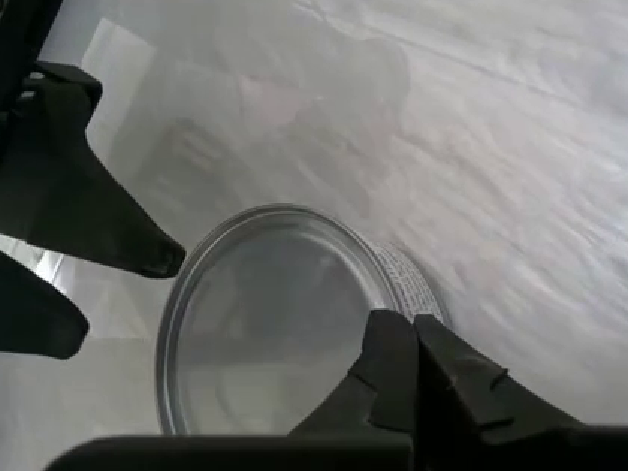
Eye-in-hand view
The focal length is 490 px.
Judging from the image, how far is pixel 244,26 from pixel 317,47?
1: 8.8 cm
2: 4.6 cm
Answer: 2: 4.6 cm
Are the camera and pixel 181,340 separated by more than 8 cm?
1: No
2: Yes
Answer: 2: Yes
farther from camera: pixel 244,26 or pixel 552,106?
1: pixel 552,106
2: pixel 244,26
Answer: 2: pixel 244,26
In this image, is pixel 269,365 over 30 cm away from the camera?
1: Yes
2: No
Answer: 2: No
